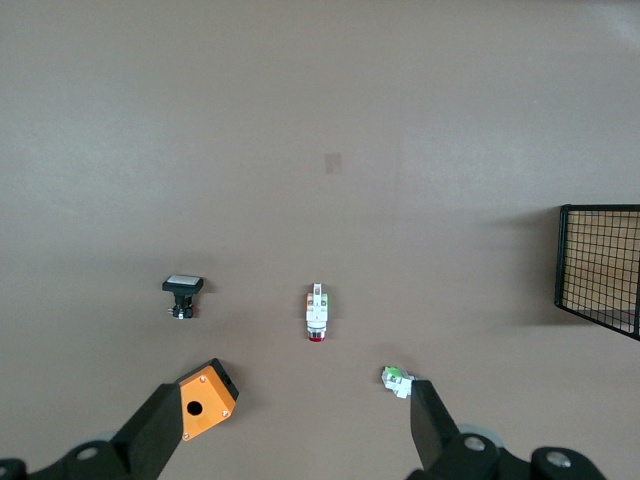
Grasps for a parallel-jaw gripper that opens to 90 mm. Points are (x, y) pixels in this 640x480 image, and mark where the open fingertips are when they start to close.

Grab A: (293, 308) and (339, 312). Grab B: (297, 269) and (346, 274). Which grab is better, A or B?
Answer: A

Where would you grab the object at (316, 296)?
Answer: [[300, 310], [332, 311]]

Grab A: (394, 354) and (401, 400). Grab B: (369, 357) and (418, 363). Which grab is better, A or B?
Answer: A

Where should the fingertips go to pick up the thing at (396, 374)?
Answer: [[386, 390], [400, 362]]

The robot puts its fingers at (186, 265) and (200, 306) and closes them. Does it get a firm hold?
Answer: Yes

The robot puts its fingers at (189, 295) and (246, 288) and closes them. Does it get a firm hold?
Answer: No

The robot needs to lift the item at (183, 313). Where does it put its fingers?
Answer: [[160, 290], [210, 291]]

